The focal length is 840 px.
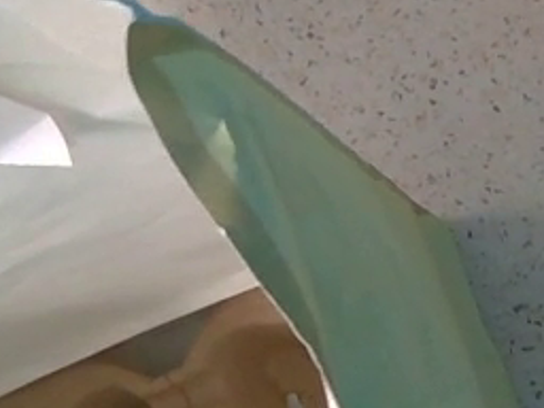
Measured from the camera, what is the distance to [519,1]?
1.104 feet

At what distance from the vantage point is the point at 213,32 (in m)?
0.376

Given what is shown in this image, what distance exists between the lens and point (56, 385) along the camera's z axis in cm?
33.6

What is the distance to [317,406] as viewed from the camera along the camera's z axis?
32.2 centimetres

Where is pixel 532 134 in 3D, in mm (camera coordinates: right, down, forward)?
(106, -28, 330)

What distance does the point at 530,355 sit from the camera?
1.059 ft

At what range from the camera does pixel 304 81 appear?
361 mm

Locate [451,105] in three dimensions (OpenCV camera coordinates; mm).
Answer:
(75, -41, 341)

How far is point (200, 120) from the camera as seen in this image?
101 millimetres

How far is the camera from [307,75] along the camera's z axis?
1.185ft

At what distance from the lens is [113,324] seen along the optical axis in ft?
0.982
